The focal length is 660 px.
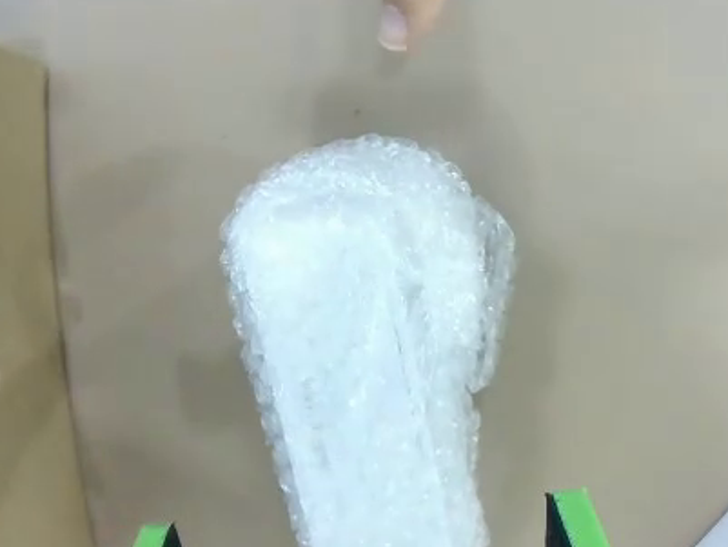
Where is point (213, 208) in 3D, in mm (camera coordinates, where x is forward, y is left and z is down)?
(271, 63, -28)

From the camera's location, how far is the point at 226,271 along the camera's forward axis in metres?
0.273

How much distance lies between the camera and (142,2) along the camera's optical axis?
26.2 cm

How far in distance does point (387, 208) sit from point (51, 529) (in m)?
0.192

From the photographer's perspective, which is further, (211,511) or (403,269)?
(211,511)

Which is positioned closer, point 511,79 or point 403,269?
point 403,269

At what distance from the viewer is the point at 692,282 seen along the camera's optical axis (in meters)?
0.275

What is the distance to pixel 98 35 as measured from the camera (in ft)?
0.864

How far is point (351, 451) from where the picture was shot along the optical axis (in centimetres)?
19.4

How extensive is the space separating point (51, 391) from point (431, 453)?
16.7 cm

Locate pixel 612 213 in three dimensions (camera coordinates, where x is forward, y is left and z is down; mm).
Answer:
(272, -107, -27)

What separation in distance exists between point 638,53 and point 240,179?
182 mm

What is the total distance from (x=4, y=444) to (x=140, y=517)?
93 millimetres

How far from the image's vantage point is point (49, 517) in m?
0.241

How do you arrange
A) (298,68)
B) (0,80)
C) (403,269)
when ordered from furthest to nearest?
(298,68) > (0,80) > (403,269)

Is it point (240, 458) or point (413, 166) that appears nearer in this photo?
point (413, 166)

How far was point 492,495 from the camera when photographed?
28.3 centimetres

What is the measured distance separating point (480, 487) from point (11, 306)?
8.36 inches

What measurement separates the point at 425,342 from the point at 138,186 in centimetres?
14.9

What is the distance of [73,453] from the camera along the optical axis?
0.273m

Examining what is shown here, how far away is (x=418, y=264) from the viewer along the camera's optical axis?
19.0cm

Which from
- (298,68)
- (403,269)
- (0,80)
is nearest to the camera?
(403,269)

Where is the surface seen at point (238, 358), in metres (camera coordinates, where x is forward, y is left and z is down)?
(0.276, 0.053, 0.036)
